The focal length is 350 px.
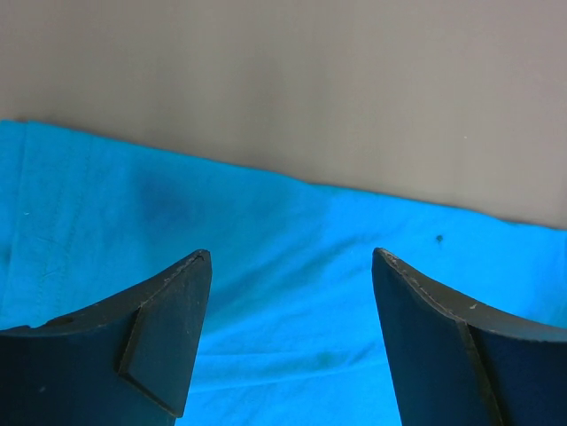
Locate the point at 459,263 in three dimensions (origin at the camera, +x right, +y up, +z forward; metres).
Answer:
(0.132, -0.038, 0.266)

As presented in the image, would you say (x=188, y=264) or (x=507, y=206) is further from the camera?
(x=507, y=206)

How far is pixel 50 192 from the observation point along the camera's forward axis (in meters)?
0.138

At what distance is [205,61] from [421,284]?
5.48 inches

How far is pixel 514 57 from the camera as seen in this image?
284 millimetres

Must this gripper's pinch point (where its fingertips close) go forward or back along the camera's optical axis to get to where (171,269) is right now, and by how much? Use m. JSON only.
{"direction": "back", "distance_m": 0.031}

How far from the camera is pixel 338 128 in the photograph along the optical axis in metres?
0.206

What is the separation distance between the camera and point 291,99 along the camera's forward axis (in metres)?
0.190

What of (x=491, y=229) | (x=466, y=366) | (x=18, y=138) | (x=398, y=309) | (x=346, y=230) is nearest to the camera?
(x=466, y=366)

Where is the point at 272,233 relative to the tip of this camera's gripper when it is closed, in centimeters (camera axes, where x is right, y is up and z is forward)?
(-0.9, 0.8, 3.9)

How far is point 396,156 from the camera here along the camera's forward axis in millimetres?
230

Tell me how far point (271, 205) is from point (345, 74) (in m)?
0.091

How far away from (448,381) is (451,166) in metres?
0.213

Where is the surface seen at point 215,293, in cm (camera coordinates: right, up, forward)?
(-3.7, -4.1, 17.7)

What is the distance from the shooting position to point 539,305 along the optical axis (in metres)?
0.328

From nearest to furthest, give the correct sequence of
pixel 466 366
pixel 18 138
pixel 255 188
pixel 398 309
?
pixel 466 366 < pixel 398 309 < pixel 18 138 < pixel 255 188

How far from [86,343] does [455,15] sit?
294mm

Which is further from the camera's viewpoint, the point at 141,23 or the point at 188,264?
the point at 141,23

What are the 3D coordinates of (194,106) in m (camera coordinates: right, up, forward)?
(-0.045, 0.051, 0.166)

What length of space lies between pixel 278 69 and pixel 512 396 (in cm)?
17.2

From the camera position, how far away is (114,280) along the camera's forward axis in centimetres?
15.4

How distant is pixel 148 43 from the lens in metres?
0.154

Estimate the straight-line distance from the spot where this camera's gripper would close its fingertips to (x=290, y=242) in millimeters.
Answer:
45

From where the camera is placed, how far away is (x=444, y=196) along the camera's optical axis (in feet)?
0.839

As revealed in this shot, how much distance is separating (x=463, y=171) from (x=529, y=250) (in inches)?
4.50

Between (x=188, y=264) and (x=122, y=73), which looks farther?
(x=122, y=73)

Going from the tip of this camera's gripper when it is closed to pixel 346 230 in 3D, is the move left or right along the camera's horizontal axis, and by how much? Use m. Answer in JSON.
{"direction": "right", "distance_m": 0.035}
